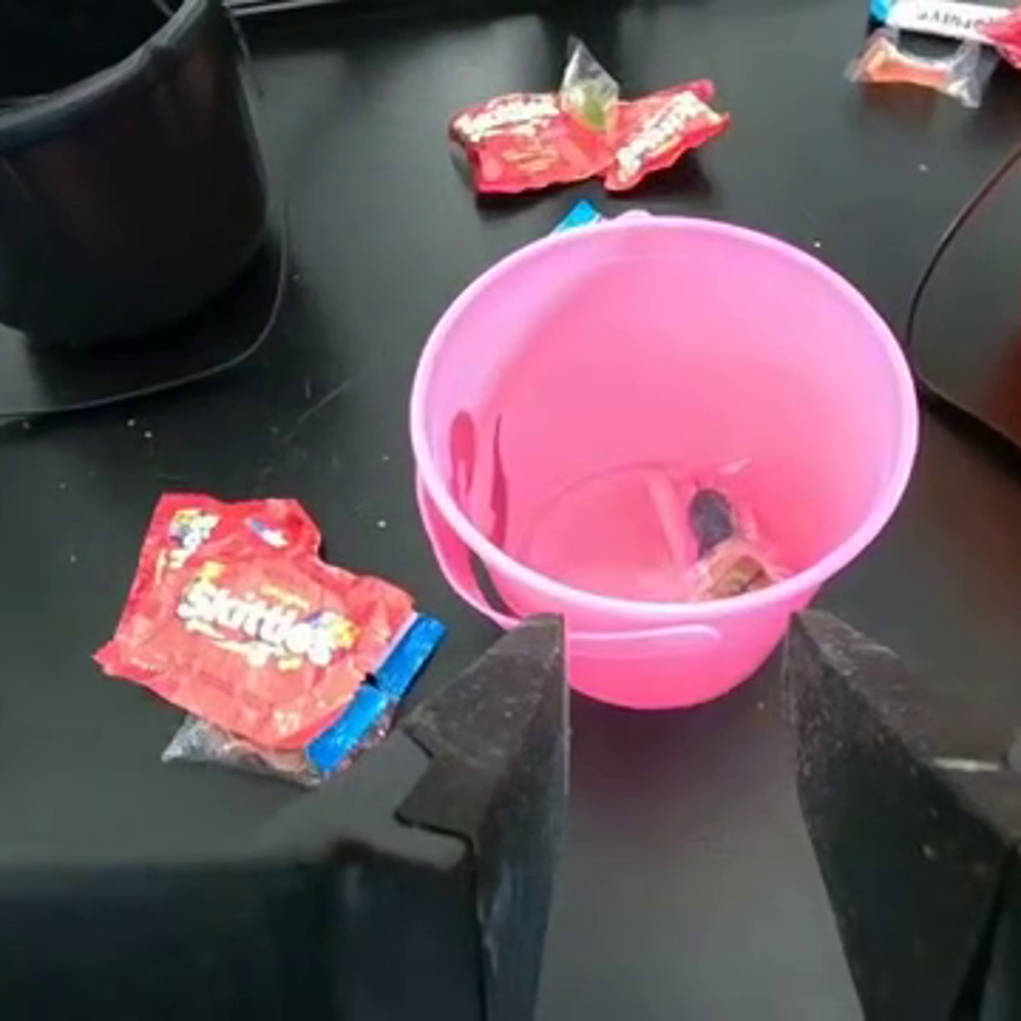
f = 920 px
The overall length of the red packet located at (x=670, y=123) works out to six centimetres.
